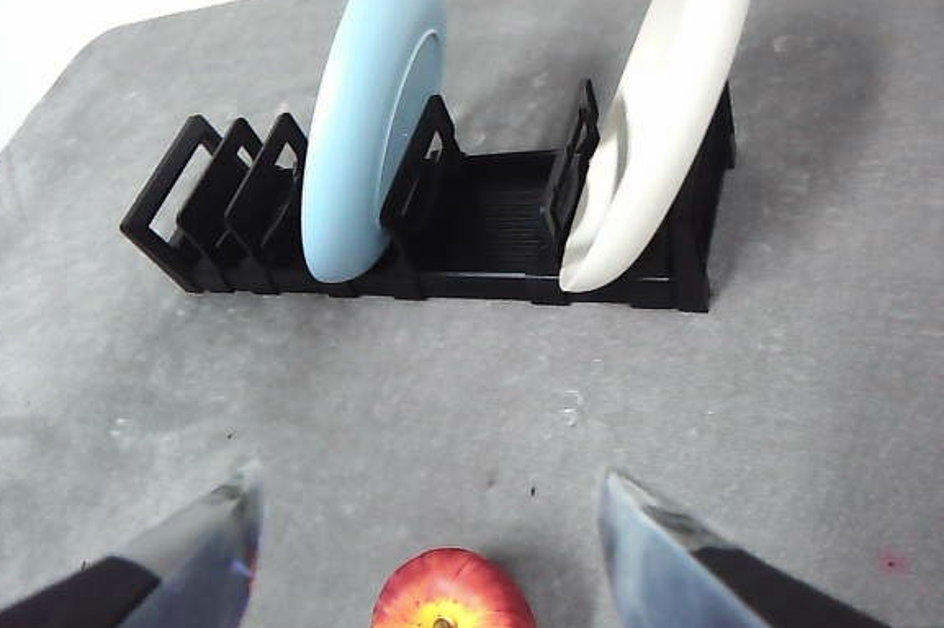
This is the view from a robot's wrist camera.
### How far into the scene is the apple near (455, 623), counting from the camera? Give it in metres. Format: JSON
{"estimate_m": 0.304}

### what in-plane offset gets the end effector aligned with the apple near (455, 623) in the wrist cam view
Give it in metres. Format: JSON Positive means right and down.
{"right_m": 0.009, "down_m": 0.144}

